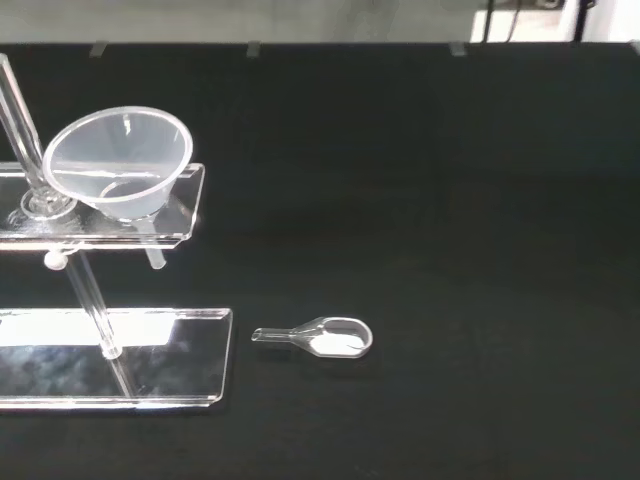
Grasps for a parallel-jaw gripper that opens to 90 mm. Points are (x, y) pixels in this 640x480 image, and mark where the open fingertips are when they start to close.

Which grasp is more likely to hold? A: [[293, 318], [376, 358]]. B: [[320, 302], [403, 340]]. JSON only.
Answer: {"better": "A", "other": "slips"}

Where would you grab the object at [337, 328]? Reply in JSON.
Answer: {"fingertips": [[330, 363], [332, 312]]}

